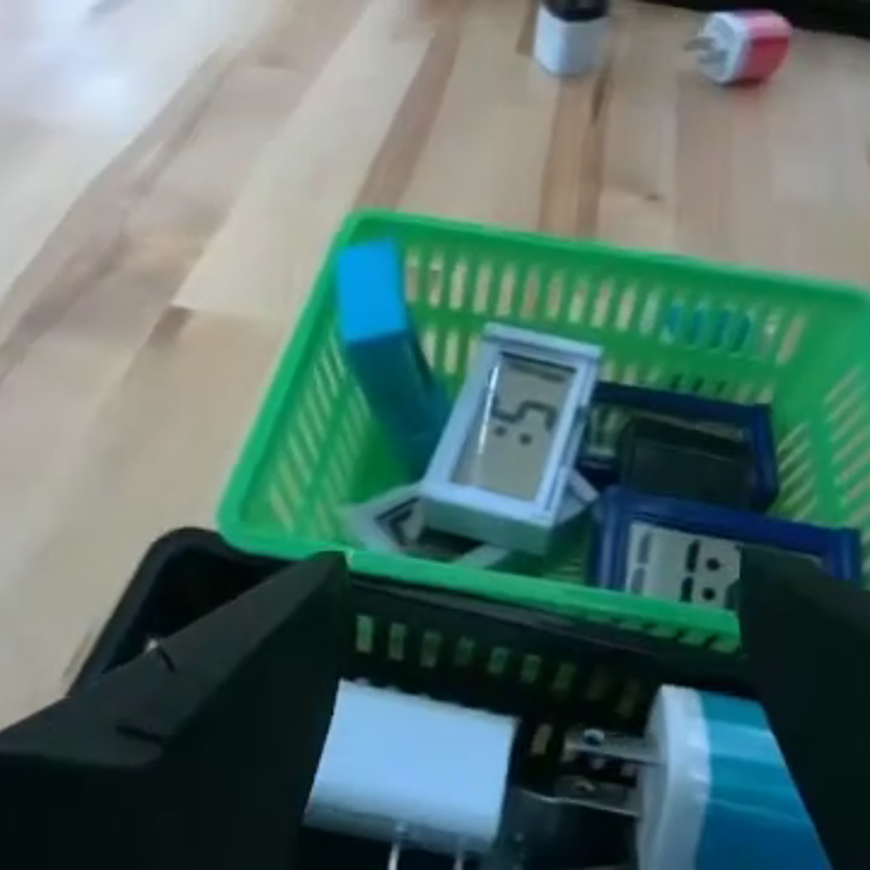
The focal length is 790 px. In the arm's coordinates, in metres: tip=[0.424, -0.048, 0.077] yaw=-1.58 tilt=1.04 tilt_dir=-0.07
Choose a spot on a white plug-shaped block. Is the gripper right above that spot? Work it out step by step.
White plug-shaped block: at (409, 762)
Going straight down, the gripper lands at: (500, 719)
Offset right in the image ≈ -0.017 m
Offset up in the image ≈ -0.008 m
Image right, in the arm's axes = (cos(yaw), sin(yaw)) = (cos(-1.58), sin(-1.58)) = (-0.009, -1.000)
Image up, in the arm's axes = (-sin(yaw), cos(yaw)) = (1.000, -0.009)
Move = offset right × image right + offset up × image up = -0.017 × (-0.009, -1.000) + (-0.008) × (1.000, -0.009) = (-0.008, 0.017) m
Goal = tip + move = (0.424, -0.048) + (-0.008, 0.017) = (0.416, -0.031) m
Length of the move = √((-0.008)² + 0.017²) = 0.019 m
Lined up (within 0.02 m)? 0.019 < 0.02, so yes
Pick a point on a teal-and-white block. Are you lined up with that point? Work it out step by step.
Teal-and-white block: at (723, 774)
Going straight down, the gripper lands at: (500, 719)
Offset right in the image ≈ 0.033 m
Offset up in the image ≈ -0.016 m
Image right, in the arm's axes = (cos(yaw), sin(yaw)) = (cos(-1.58), sin(-1.58)) = (-0.009, -1.000)
Image up, in the arm's axes = (-sin(yaw), cos(yaw)) = (1.000, -0.009)
Move = offset right × image right + offset up × image up = 0.033 × (-0.009, -1.000) + (-0.016) × (1.000, -0.009) = (-0.016, -0.033) m
Goal = tip + move = (0.424, -0.048) + (-0.016, -0.033) = (0.408, -0.081) m
Length of the move = √((-0.016)² + (-0.033)²) = 0.037 m
Lined up (within 0.02 m)? 0.037 ≥ 0.02, so no
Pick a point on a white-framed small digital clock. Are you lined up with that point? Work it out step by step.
White-framed small digital clock: at (513, 441)
Going straight down, the gripper lands at: (500, 719)
Offset right in the image ≈ 0.006 m
Offset up in the image ≈ 0.076 m
Image right, in the arm's axes = (cos(yaw), sin(yaw)) = (cos(-1.58), sin(-1.58)) = (-0.009, -1.000)
Image up, in the arm's axes = (-sin(yaw), cos(yaw)) = (1.000, -0.009)
Move = offset right × image right + offset up × image up = 0.006 × (-0.009, -1.000) + 0.076 × (1.000, -0.009) = (0.076, -0.007) m
Goal = tip + move = (0.424, -0.048) + (0.076, -0.007) = (0.500, -0.055) m
Length of the move = √(0.076² + (-0.007)²) = 0.076 m
Lined up (within 0.02 m)? 0.076 ≥ 0.02, so no
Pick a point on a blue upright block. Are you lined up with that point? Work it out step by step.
Blue upright block: at (378, 315)
Going straight down, the gripper lands at: (500, 719)
Offset right in the image ≈ -0.030 m
Offset up in the image ≈ 0.086 m
Image right, in the arm's axes = (cos(yaw), sin(yaw)) = (cos(-1.58), sin(-1.58)) = (-0.009, -1.000)
Image up, in the arm's axes = (-sin(yaw), cos(yaw)) = (1.000, -0.009)
Move = offset right × image right + offset up × image up = -0.030 × (-0.009, -1.000) + 0.086 × (1.000, -0.009) = (0.086, 0.029) m
Goal = tip + move = (0.424, -0.048) + (0.086, 0.029) = (0.510, -0.019) m
Length of the move = √(0.086² + 0.029²) = 0.091 m
Lined up (within 0.02 m)? 0.091 ≥ 0.02, so no
